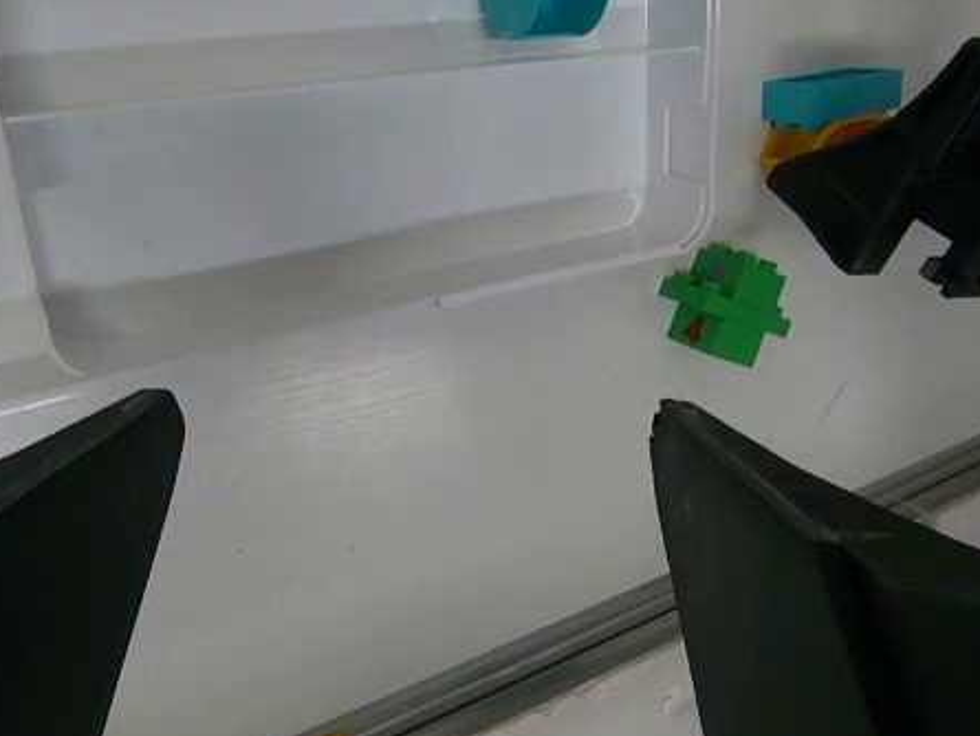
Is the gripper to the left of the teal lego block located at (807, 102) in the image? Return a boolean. true
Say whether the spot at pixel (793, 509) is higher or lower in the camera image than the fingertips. lower
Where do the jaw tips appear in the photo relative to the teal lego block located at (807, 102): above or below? below
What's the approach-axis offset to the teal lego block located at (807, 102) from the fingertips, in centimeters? 25.6 cm
